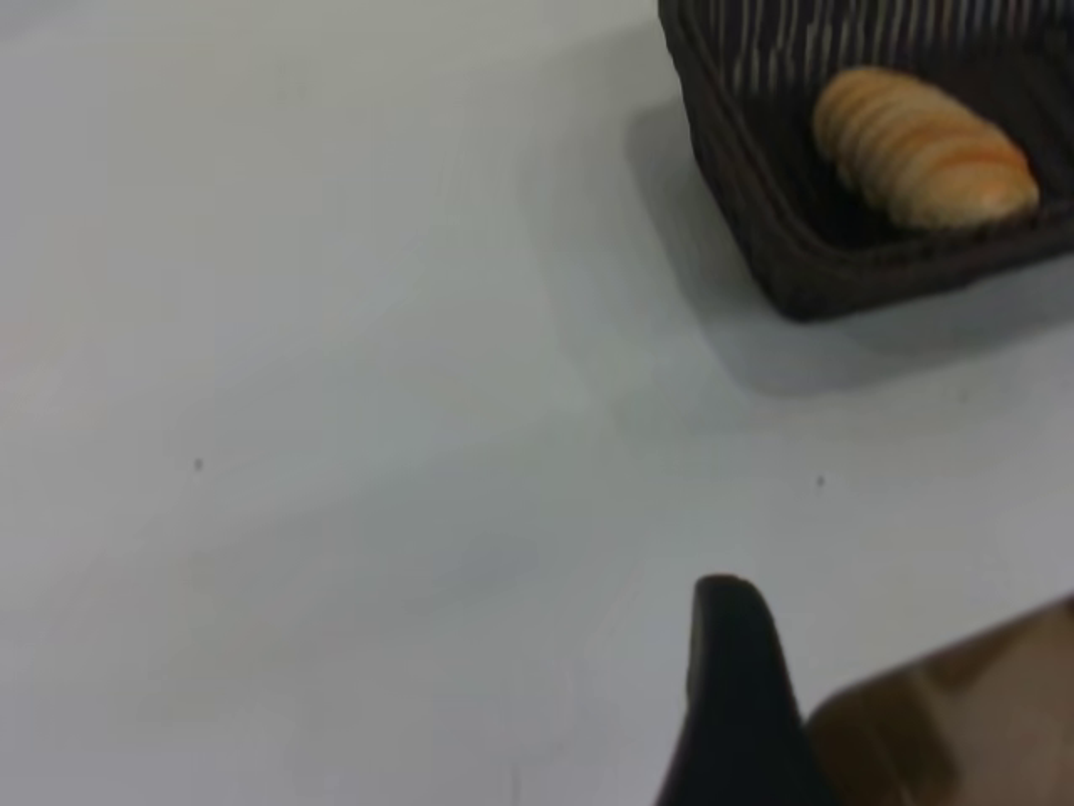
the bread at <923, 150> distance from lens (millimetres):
465
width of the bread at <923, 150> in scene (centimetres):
6.4
